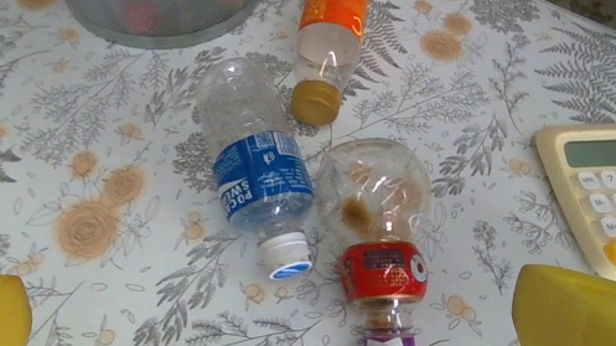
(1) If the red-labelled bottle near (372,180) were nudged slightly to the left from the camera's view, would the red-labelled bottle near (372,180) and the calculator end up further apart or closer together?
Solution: further apart
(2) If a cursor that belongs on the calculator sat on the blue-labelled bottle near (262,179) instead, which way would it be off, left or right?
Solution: left
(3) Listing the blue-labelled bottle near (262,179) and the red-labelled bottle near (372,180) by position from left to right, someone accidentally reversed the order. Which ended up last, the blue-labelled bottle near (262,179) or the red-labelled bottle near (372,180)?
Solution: the blue-labelled bottle
